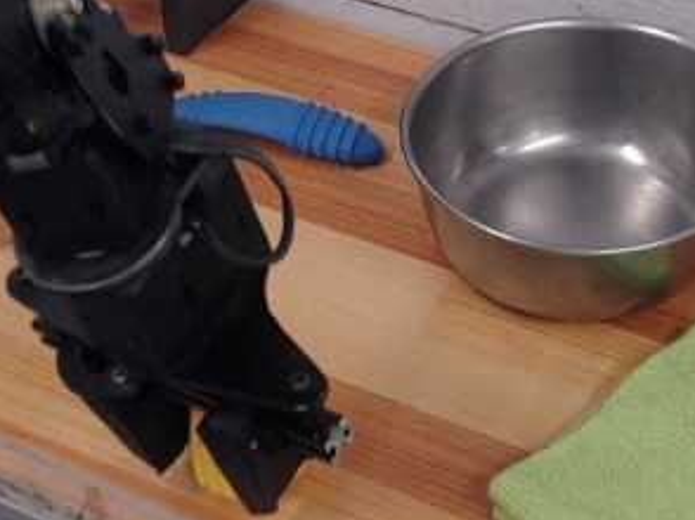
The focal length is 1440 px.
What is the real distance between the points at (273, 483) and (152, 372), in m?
0.047
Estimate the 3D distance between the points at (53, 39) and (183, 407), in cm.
17.0
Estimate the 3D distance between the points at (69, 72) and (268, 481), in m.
0.139
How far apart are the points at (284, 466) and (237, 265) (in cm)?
6.7
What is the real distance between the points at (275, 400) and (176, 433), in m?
0.085
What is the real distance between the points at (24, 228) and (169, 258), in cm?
3.6
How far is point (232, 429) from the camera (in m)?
0.363
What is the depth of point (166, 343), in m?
0.349
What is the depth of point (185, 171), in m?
0.338
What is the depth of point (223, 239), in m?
0.356
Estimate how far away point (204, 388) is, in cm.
35.5
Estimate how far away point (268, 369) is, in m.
0.354
